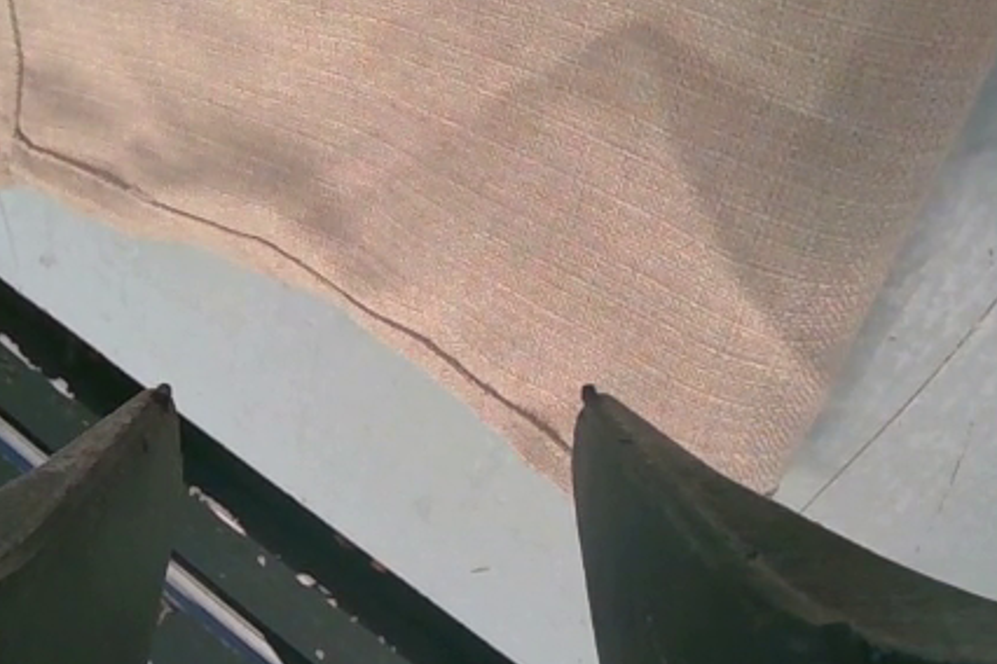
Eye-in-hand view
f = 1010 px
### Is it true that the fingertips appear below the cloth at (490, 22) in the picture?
yes

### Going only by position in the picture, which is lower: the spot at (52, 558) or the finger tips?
the spot at (52, 558)

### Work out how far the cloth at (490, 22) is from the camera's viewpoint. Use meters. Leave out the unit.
0.192

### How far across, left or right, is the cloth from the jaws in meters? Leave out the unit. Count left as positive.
-0.022

